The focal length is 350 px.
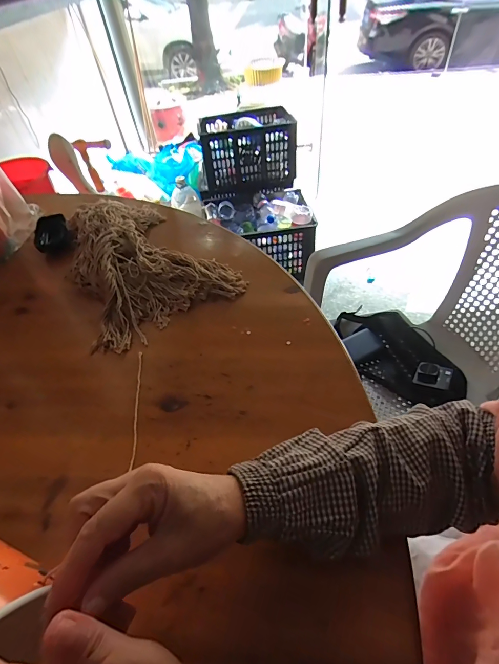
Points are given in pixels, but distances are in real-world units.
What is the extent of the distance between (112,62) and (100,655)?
2.797 meters

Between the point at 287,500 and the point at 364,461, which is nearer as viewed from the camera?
the point at 287,500

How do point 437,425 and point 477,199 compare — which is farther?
point 477,199

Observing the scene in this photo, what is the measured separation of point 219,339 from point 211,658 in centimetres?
32.2

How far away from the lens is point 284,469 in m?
0.266

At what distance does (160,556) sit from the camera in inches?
8.46

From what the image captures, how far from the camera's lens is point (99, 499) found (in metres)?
0.227

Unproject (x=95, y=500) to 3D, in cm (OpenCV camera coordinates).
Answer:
(-9.8, 10.8, 22.7)

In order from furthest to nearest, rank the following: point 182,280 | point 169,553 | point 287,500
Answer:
point 182,280 → point 287,500 → point 169,553

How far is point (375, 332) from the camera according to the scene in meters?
0.937

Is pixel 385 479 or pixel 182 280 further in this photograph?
pixel 182 280

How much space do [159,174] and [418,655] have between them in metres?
2.223

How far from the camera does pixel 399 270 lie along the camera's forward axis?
5.026ft

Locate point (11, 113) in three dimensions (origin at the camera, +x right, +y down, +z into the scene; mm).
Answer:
(-1082, -996, 1613)

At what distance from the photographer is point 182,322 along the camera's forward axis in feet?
1.676

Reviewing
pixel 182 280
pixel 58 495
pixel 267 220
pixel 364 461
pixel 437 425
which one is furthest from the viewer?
pixel 267 220

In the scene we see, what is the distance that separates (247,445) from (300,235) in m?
1.300

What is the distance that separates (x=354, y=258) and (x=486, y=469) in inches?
24.97

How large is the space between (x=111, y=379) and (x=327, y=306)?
4.076 ft

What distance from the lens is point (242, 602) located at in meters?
0.291

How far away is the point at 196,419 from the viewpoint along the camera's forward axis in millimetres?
408

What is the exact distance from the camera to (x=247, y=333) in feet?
1.601

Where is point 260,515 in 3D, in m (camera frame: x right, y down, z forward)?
(0.008, 0.127, 0.245)
